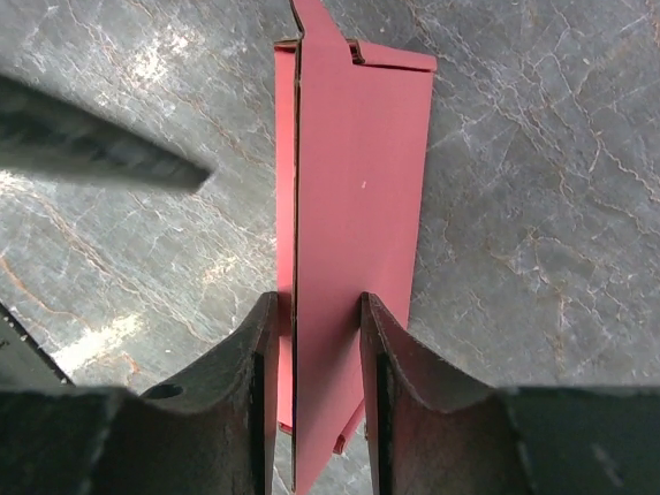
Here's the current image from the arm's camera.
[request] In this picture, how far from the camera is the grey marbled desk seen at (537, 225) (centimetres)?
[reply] 20 centimeters.
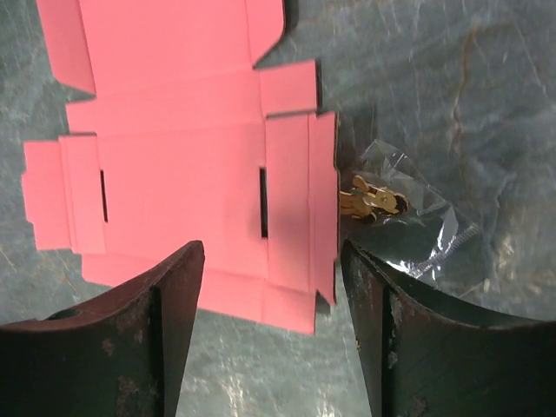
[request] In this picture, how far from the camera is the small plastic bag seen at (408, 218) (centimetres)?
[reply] 14 centimeters.
